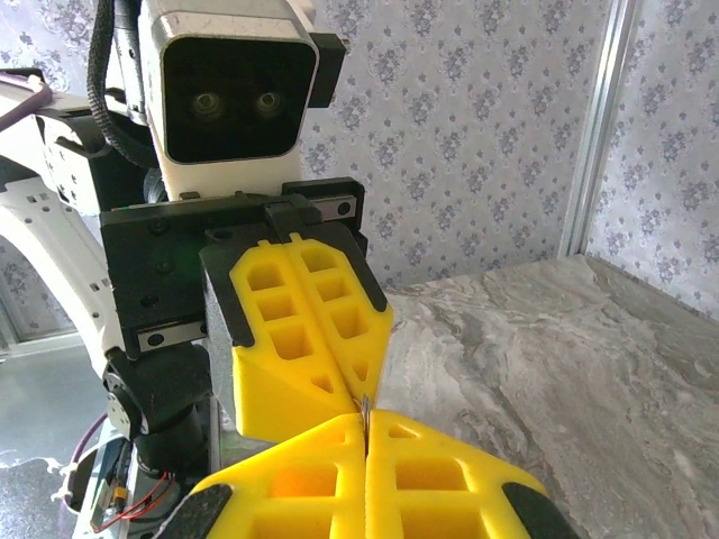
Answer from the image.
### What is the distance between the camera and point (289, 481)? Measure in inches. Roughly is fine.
3 inches.

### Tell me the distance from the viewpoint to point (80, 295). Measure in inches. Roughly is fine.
15 inches.

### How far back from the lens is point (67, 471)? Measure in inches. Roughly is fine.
17 inches.

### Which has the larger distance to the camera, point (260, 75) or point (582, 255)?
Point (582, 255).

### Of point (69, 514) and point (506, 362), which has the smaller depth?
Point (69, 514).

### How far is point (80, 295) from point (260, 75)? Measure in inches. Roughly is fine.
14 inches.

